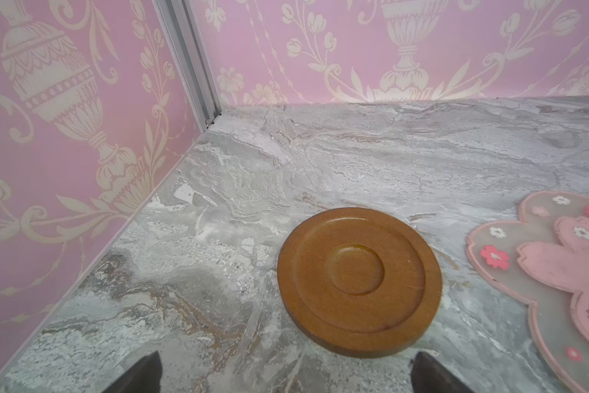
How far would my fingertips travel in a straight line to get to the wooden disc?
Looks like 11.0 centimetres.
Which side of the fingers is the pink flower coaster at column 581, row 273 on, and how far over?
Close to 19.2 centimetres right.
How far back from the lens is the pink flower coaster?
The pink flower coaster sits about 16.6 centimetres away.
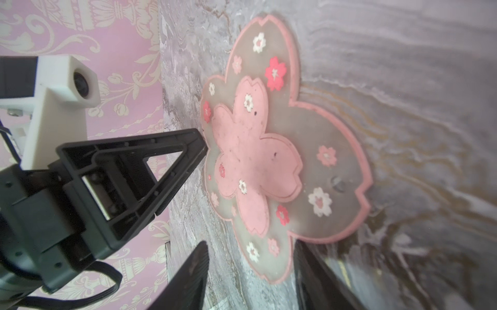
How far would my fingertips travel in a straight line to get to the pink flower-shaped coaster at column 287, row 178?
Looks like 4.3 centimetres.
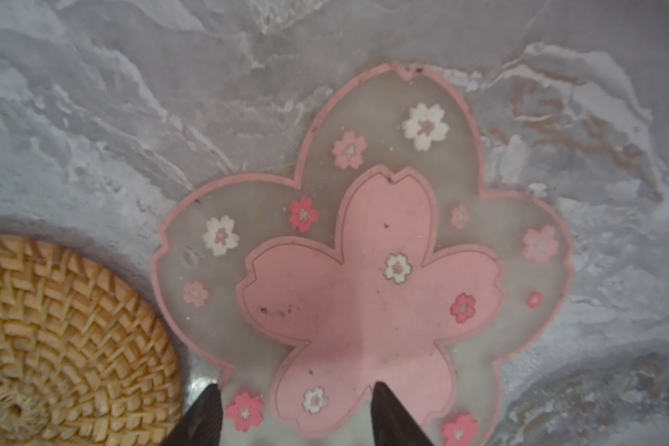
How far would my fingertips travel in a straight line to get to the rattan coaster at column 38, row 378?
Looks like 8.4 centimetres.
